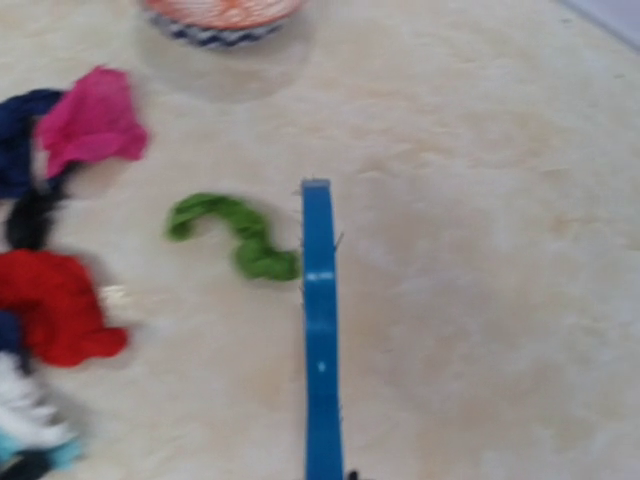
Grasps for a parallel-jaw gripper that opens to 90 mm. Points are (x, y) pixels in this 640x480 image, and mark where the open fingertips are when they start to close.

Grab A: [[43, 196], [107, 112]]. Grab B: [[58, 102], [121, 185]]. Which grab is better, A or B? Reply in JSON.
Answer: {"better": "B", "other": "finger_hits_object"}

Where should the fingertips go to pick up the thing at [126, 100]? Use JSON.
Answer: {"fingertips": [[32, 190], [152, 90]]}

